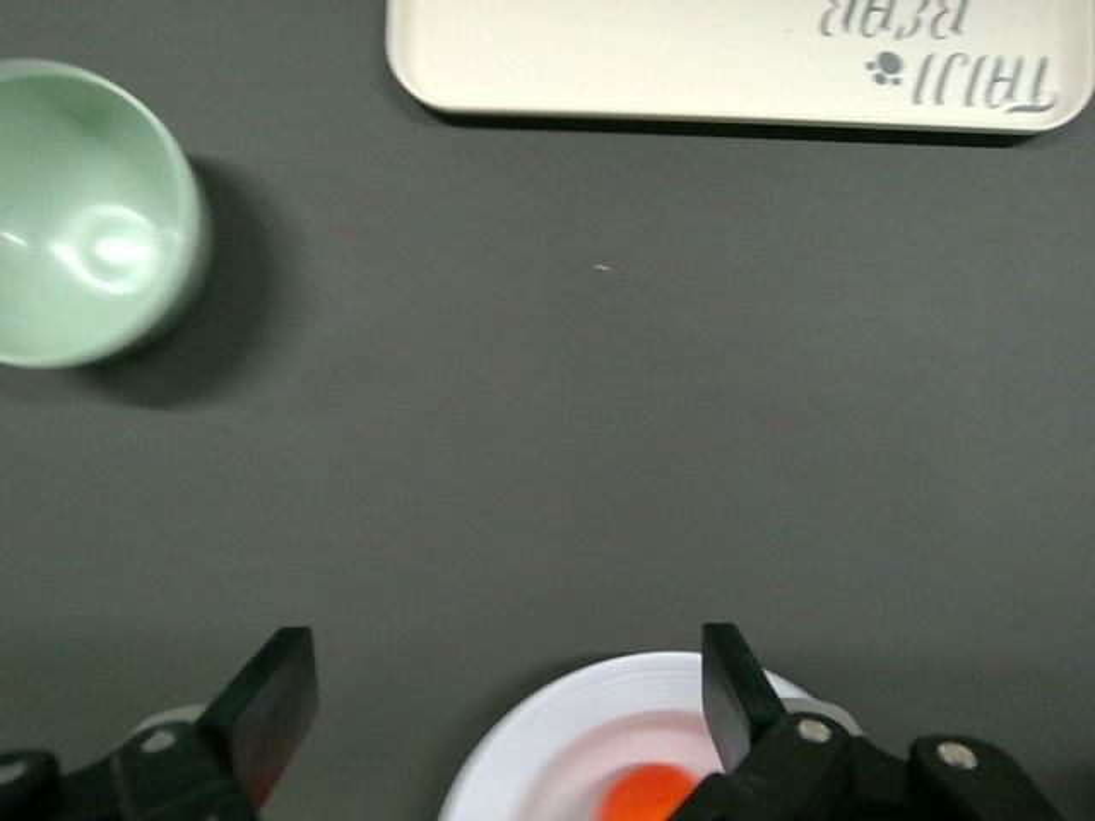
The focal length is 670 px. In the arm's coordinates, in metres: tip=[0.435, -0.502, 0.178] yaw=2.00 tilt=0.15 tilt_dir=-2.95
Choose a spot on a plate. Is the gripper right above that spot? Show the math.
Plate: at (621, 714)
Going straight down, the gripper lands at: (521, 557)
Error right in the picture ≈ 0.048 m
Error up in the picture ≈ -0.073 m
Picture right, in the arm's axes = (cos(yaw), sin(yaw)) = (cos(2.00), sin(2.00)) = (-0.416, 0.909)
Picture up, in the arm's axes = (-sin(yaw), cos(yaw)) = (-0.909, -0.416)
Move = error right × picture right + error up × picture up = 0.048 × (-0.416, 0.909) + (-0.073) × (-0.909, -0.416) = (0.046, 0.074) m
Target = tip + move = (0.435, -0.502) + (0.046, 0.074) = (0.481, -0.428) m
Distance to move = √(0.046² + 0.074²) = 0.087 m
Lined up (within 0.02 m)? 0.087 ≥ 0.02, so no
